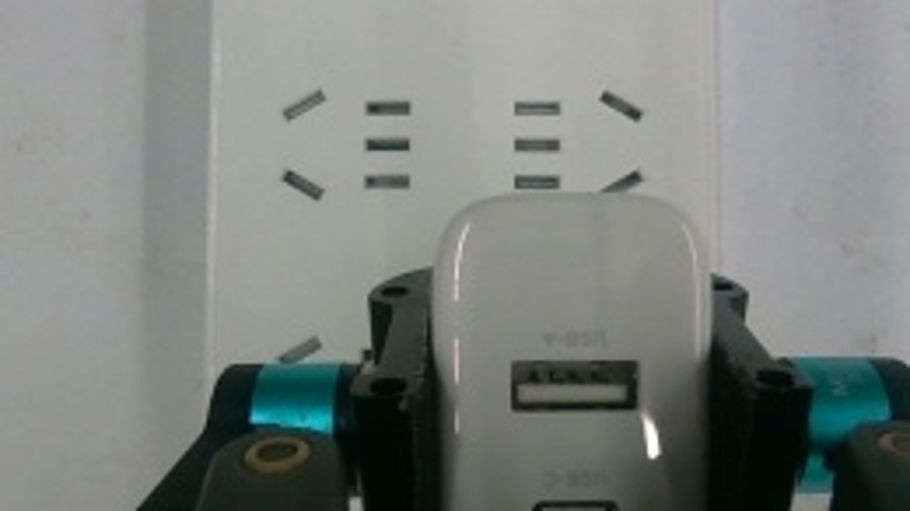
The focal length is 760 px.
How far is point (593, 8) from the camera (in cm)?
12.9
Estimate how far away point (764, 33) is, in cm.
15.9
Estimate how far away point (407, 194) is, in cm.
12.8
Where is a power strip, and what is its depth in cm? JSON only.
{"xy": [435, 82], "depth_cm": 12.9}
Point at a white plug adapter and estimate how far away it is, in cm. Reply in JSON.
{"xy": [568, 274], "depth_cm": 9.0}
